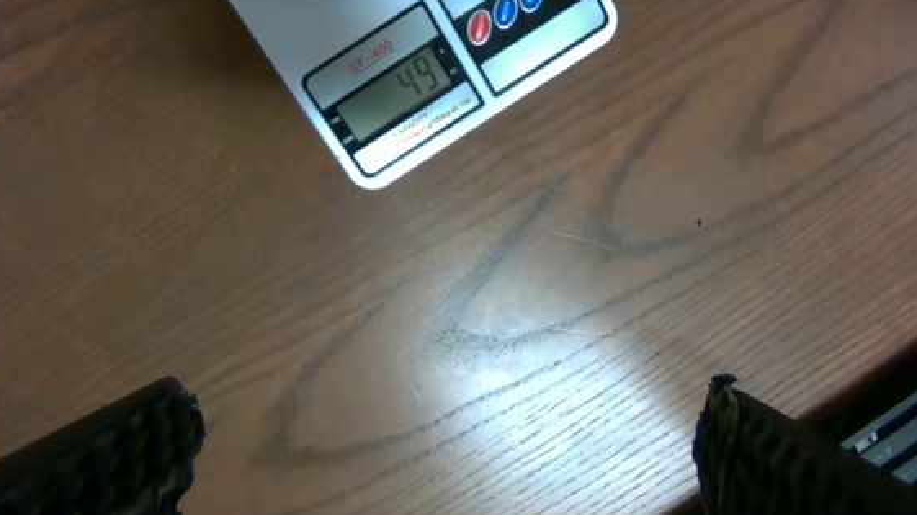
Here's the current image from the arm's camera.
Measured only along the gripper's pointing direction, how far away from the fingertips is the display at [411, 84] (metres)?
0.183

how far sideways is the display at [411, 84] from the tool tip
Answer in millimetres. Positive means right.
-20

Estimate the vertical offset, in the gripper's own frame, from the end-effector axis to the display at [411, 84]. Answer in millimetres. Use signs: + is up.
25

